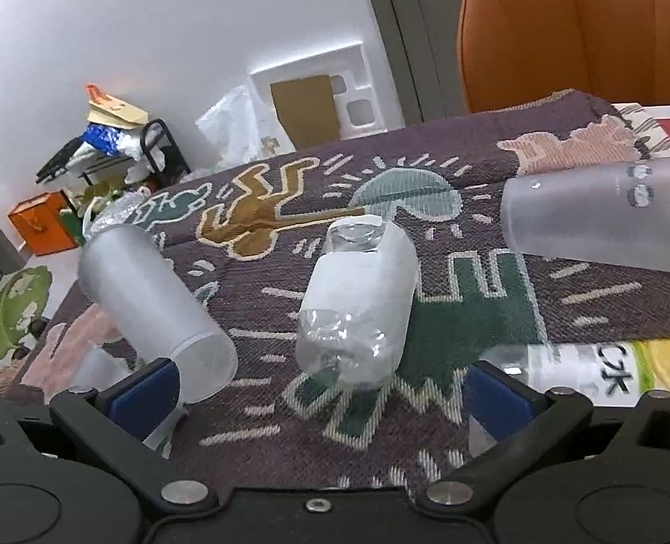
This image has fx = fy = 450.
Check whether the spot at (284, 242) lies at a greater depth than the spot at (8, 55).
no
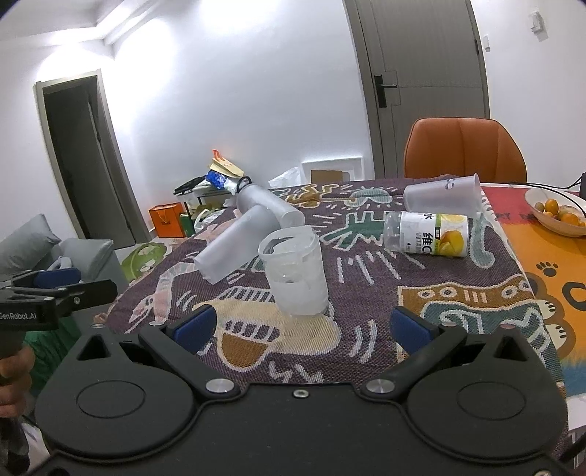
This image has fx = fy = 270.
Check whether the spot at (438, 84) lies at a greater depth than the spot at (291, 171).
no
